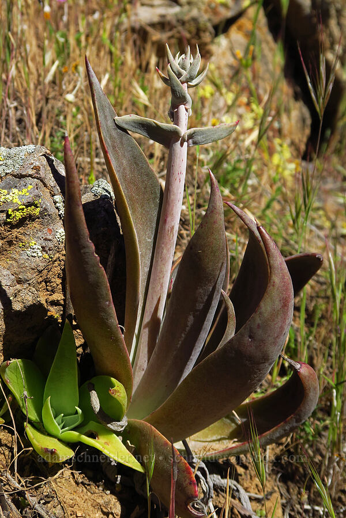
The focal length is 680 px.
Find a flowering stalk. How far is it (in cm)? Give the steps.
Position in the image: (173, 188)
Endpoints: (136, 386), (189, 50)
Size in the image = sqrt((189 - 136)^2 + (386 - 50)^2) = 340 px
Real size: about 15.7 cm
Distance from the camera = focal length * real size / size in the image = 680 * 15.7 / 340 = 31.4 cm
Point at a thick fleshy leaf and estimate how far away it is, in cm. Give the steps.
Position in the image: (129, 201)
Endpoints: (87, 61), (117, 379)
Size in the image = sqrt((117 - 87)^2 + (379 - 61)^2) = 319 px
Real size: about 15.2 cm
Distance from the camera = focal length * real size / size in the image = 680 * 15.2 / 319 = 32.4 cm
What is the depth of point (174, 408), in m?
0.305
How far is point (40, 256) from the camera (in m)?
0.319
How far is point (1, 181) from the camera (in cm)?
31.9
